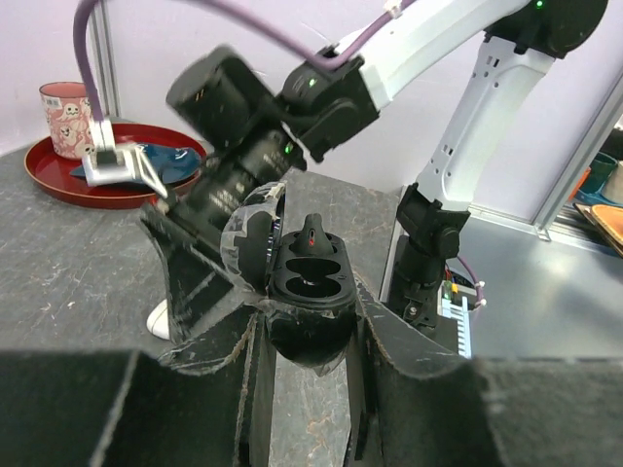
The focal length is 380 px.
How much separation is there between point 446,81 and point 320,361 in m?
0.73

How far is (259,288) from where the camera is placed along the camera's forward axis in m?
0.11

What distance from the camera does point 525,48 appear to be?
14.67 inches

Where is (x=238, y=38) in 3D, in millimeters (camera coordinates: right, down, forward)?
(-160, -398, 767)

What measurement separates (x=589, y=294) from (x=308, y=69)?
609 millimetres

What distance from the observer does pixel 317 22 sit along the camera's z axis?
0.71 metres

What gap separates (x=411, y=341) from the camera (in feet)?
0.28

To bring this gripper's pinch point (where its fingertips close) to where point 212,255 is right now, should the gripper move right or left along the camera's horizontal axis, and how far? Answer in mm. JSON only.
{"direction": "left", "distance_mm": 86}

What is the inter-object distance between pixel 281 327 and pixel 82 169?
2.149ft

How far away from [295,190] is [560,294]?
499 mm

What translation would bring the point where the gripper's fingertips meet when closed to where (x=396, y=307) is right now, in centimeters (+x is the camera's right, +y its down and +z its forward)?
(11.1, 8.1, 37.3)

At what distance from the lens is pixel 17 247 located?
0.50 meters

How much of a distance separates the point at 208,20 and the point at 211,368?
0.86m

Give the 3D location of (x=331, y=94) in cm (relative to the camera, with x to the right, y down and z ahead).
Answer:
(1.2, -11.8, 31.9)

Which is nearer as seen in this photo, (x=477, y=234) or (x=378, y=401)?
(x=378, y=401)

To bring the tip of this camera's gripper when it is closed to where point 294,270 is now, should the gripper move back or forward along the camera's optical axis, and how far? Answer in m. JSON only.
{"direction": "back", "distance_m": 0.033}

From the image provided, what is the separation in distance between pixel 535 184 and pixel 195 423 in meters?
0.86

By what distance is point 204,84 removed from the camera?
281 mm

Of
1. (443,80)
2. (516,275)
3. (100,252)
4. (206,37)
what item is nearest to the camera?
(100,252)

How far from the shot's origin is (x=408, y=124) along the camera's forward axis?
767 millimetres

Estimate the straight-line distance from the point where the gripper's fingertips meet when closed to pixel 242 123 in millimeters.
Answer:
203

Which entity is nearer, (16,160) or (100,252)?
(100,252)

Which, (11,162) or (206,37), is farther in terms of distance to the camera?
(206,37)

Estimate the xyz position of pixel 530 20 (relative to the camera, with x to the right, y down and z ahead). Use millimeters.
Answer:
(202, -203, 357)

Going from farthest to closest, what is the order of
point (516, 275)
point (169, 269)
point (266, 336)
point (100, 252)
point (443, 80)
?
point (443, 80)
point (516, 275)
point (100, 252)
point (169, 269)
point (266, 336)

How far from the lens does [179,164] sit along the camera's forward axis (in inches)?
27.96

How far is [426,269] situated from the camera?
534 millimetres
